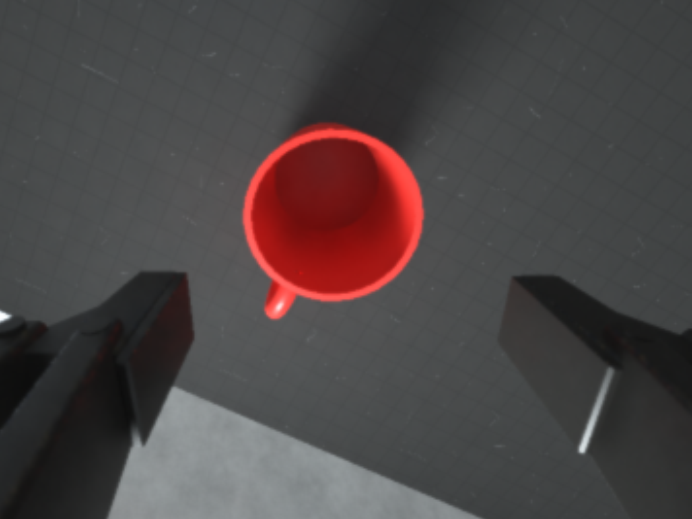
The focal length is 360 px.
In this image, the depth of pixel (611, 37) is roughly 0.221 m.
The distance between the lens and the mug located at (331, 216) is 0.247 m.
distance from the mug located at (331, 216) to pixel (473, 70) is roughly 0.129 m
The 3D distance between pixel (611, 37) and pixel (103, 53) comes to 0.315 m.
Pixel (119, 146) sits 0.218 m from the camera.
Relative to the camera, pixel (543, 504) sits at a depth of 0.376 m.
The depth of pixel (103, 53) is 0.194 m.
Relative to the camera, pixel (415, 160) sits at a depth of 0.240 m.
